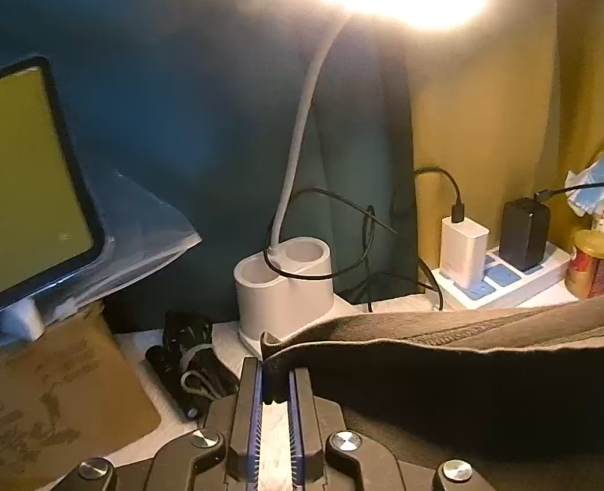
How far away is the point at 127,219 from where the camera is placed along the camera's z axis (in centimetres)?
18.5

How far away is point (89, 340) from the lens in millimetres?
168

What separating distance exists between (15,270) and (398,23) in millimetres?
299

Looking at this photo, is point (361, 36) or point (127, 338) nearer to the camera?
point (361, 36)

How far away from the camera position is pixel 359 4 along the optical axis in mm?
140

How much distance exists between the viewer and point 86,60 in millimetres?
189

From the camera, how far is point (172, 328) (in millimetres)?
303

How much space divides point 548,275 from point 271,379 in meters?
0.34

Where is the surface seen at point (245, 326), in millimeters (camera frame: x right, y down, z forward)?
(-48, 69, 298)

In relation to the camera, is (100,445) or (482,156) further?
(482,156)

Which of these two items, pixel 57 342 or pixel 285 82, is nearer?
pixel 57 342

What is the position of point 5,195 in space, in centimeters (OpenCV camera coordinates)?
(-16.6, -3.3, 15.1)

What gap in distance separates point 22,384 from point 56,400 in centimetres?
2.6

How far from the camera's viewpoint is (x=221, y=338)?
0.32m

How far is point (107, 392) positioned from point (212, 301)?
0.473 feet

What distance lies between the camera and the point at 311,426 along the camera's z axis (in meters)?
0.08

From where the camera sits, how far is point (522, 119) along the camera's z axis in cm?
26.7

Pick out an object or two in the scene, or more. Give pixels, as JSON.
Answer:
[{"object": "dark garment", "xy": [511, 378]}]
